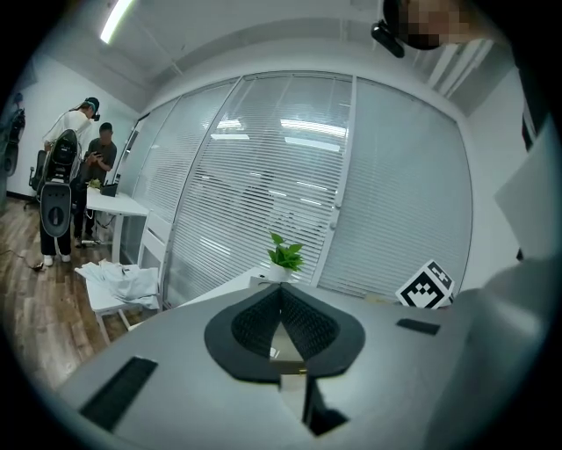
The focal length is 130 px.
camera range to the surface at (x=264, y=337) ... 80 mm
estimated depth of the surface at (x=222, y=228) ... 794 mm
estimated 3D distance, the surface at (x=292, y=282) to the surface at (x=168, y=279) ... 1077 mm
estimated 3D distance, the surface at (x=160, y=273) to the surface at (x=171, y=173) ... 887 mm
distance from the surface at (x=254, y=134) to the surface at (x=222, y=228) ... 673 mm
